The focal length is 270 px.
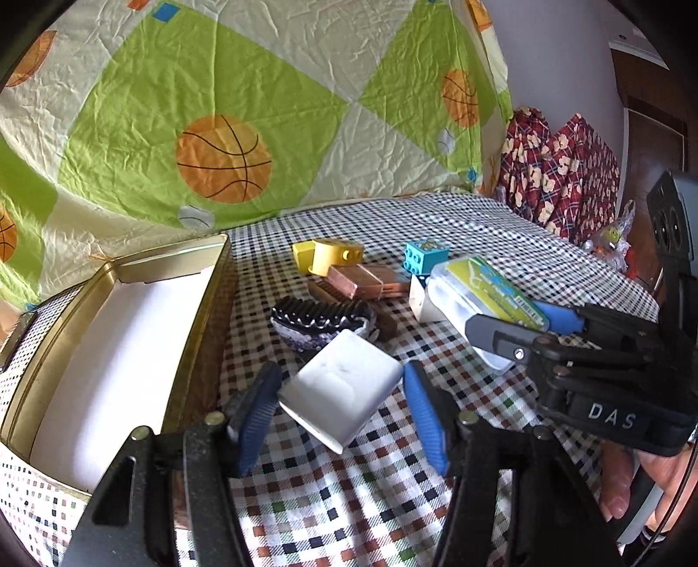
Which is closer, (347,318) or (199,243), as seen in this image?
(347,318)

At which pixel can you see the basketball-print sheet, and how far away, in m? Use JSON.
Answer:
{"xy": [227, 130], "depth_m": 0.325}

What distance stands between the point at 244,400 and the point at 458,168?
26.47 inches

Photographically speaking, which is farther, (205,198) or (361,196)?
(361,196)

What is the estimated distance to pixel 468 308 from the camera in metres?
0.14

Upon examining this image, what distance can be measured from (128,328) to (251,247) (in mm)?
210

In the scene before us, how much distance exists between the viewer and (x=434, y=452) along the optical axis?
6.9 centimetres

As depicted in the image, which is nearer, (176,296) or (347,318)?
(347,318)

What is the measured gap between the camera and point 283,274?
29.9 centimetres

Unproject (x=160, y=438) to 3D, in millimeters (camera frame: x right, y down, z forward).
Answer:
(-59, 46, 64)

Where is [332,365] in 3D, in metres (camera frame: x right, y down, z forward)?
(-0.004, 0.029, 0.112)

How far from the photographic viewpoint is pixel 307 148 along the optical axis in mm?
404

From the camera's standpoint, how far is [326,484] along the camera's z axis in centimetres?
11.4

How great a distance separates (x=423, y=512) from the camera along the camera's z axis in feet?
0.33

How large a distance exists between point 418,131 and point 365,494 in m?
0.60

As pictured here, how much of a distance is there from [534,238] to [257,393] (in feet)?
1.65

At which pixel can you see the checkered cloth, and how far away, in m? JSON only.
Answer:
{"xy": [458, 244], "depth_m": 0.360}

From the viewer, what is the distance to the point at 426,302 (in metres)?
0.21

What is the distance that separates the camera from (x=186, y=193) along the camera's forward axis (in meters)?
0.35
